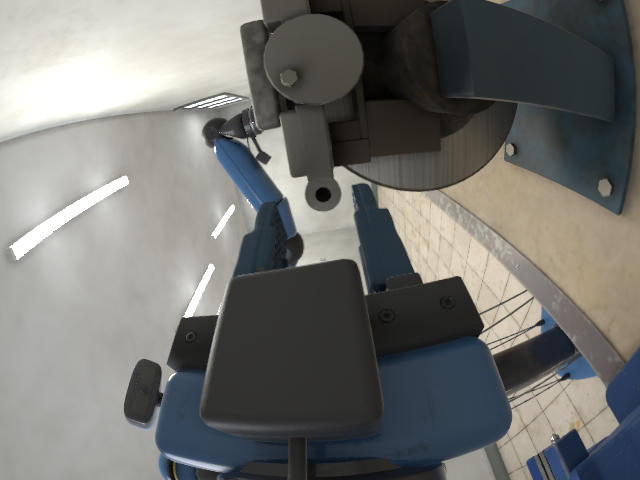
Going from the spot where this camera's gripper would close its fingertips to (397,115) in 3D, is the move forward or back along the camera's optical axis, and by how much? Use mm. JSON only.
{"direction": "forward", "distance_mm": 21}

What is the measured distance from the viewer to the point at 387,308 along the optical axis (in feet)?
0.226

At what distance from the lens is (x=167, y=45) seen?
2.294ft

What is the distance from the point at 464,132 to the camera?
0.676 ft

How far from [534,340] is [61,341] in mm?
2247

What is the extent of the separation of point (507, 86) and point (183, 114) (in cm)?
358.2

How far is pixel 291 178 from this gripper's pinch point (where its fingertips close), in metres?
4.731

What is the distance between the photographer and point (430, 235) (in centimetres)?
271.6

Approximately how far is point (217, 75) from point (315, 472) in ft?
6.779

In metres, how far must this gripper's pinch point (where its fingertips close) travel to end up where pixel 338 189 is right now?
0.028

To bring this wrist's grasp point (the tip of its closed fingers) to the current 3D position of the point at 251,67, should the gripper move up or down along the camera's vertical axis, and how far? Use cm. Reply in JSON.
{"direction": "up", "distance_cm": 9.6}

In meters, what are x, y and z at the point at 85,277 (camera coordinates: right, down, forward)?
(-1.489, 0.238, 1.171)

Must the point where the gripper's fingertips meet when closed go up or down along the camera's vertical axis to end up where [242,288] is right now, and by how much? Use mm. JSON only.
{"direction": "down", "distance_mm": 28}

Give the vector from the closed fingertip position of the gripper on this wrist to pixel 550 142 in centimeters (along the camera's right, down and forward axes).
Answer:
(25.4, -9.0, 3.5)

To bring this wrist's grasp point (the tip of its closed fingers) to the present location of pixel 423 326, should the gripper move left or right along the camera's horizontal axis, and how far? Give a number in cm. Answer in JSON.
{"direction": "right", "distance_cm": 2.8}

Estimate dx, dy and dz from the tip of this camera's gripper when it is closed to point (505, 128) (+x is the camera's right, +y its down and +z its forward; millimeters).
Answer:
(192, -97, 45)

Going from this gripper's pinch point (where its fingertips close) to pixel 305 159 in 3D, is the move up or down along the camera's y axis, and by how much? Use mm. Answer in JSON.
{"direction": "up", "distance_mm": 35}

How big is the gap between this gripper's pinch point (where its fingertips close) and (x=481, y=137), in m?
0.187

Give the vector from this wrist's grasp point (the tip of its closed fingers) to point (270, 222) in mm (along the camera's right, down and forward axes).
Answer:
(-24, 8, -24)

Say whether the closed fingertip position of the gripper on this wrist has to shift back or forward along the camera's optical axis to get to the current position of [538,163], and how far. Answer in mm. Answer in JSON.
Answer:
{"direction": "forward", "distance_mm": 63}
